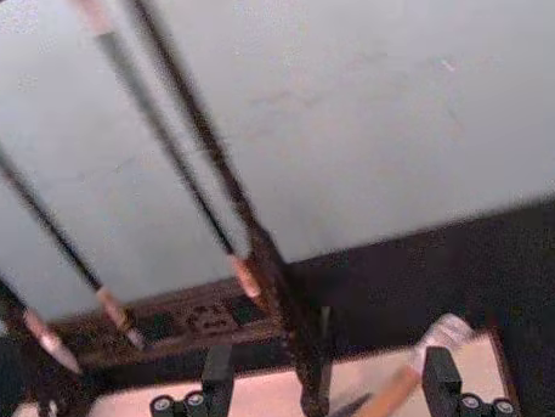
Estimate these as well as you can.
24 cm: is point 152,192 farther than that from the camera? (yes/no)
Yes

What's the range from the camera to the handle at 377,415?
About 23.0 cm

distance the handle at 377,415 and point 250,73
About 31.4 cm

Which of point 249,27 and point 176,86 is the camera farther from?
Point 249,27

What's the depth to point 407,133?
About 44.0 cm

